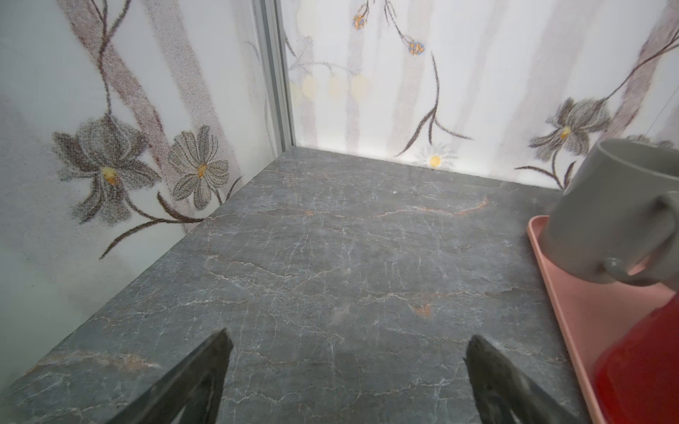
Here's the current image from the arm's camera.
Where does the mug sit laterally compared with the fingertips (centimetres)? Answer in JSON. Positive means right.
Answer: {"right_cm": 23.4}
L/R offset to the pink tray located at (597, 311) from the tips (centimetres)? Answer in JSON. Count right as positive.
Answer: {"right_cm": 23.1}
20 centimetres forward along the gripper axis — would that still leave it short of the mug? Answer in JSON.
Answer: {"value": false}
